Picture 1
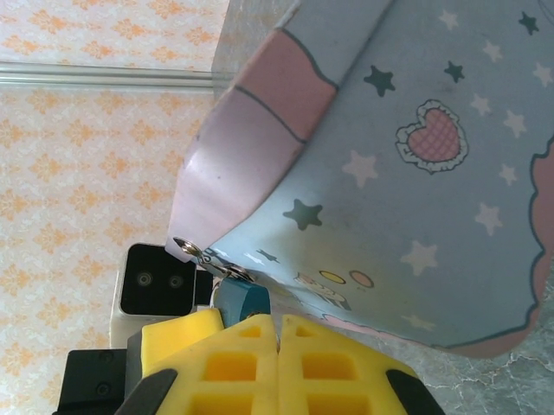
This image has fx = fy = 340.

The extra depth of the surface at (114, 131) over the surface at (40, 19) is one hundred sixty-eight millimetres.
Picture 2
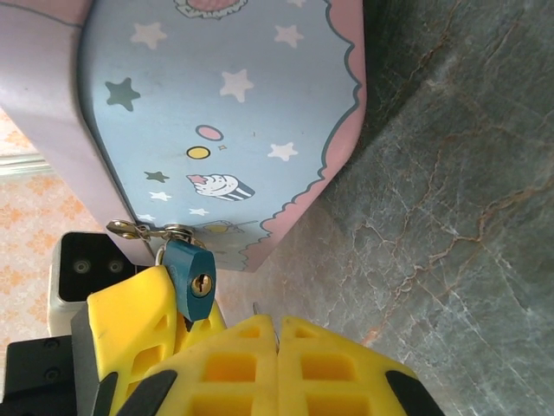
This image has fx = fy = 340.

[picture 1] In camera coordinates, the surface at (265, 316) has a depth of eighty-eight millimetres.
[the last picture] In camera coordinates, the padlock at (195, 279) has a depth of one hundred eighteen millimetres.
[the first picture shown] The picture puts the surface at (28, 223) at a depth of six hundred forty-eight millimetres.
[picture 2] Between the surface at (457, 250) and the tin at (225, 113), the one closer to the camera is the tin at (225, 113).
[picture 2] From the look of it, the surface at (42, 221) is seven hundred forty-six millimetres from the camera.
